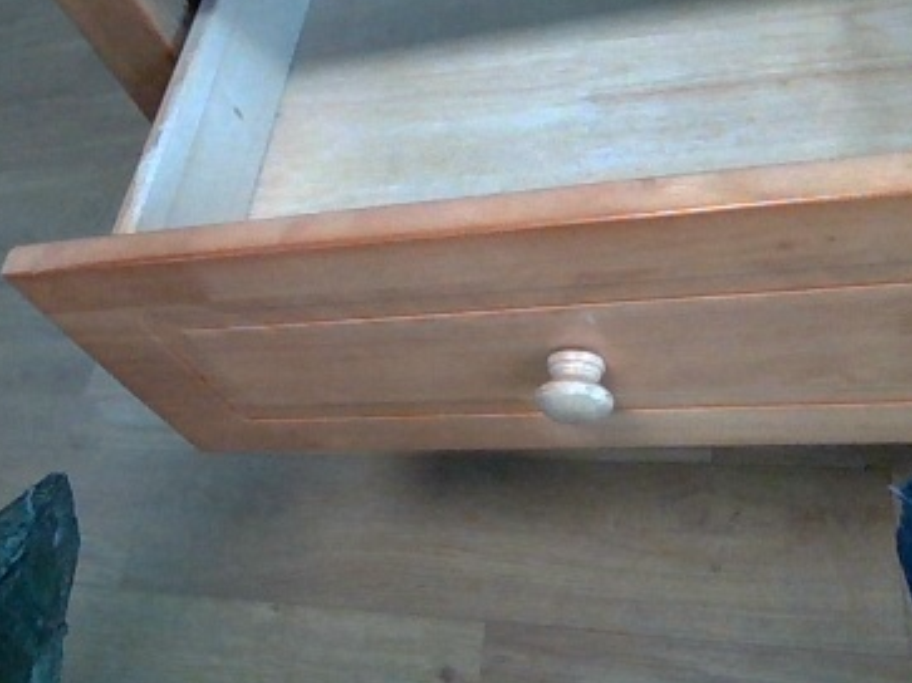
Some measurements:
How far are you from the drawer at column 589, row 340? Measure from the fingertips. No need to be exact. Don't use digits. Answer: twenty-two centimetres
